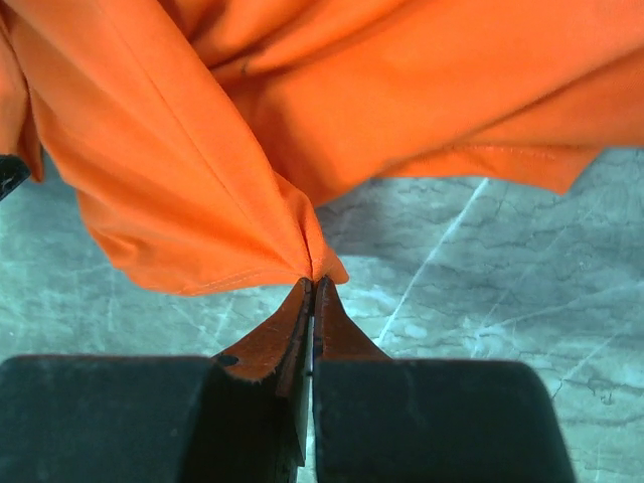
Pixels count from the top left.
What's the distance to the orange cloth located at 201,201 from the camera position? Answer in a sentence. The distance between the lens and the orange cloth located at 201,201 is 17.3cm.
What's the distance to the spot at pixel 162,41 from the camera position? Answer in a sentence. The distance between the lens and the spot at pixel 162,41 is 14.6cm.
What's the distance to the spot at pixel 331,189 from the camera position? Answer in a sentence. The distance between the lens and the spot at pixel 331,189 is 16.9cm.
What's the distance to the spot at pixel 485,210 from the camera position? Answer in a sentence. The distance between the lens and the spot at pixel 485,210 is 15.7cm.
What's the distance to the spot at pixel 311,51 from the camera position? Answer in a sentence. The distance between the lens and the spot at pixel 311,51 is 15.0cm.
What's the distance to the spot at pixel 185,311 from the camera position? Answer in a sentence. The distance between the lens and the spot at pixel 185,311 is 23.1cm.
